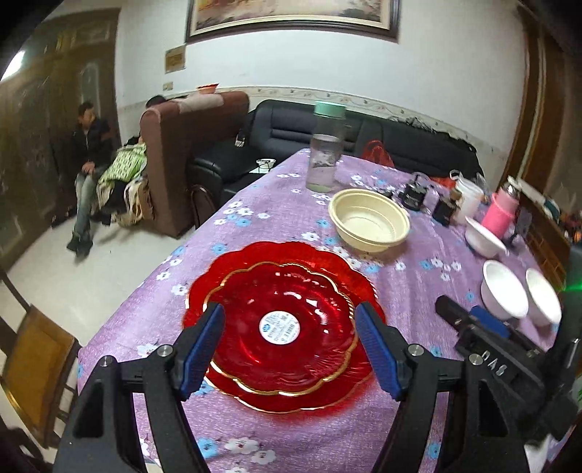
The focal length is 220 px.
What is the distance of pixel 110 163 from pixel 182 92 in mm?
1031

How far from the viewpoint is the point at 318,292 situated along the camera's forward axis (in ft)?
0.868

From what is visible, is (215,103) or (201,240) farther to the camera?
(215,103)

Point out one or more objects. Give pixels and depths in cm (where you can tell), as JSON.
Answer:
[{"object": "cream bowl", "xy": [369, 222], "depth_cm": 42.1}, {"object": "framed painting", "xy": [291, 14]}, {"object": "brown armchair", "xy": [189, 145], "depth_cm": 120.4}, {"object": "green lid", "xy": [330, 110], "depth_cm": 39.2}, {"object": "black sofa", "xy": [291, 128], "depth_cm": 148.4}, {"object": "seated person", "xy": [89, 160]}]

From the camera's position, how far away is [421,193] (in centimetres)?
47.0

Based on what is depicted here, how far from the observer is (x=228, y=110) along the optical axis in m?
1.411

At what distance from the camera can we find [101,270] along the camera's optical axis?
116.8cm

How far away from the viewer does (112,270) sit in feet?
3.887

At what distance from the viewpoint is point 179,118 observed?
101.0 cm

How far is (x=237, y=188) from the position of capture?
1.263m

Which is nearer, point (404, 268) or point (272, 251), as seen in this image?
point (272, 251)

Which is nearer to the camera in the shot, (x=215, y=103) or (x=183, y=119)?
(x=183, y=119)

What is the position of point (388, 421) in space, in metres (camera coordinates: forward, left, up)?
(0.156, -0.099, -0.178)

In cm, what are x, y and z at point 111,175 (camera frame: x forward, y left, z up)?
(125.1, 138.8, 53.8)

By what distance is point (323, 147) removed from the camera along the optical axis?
44.7 centimetres

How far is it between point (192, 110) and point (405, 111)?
151.4 centimetres

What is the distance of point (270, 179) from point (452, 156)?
1483mm

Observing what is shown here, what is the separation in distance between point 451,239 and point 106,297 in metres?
1.687
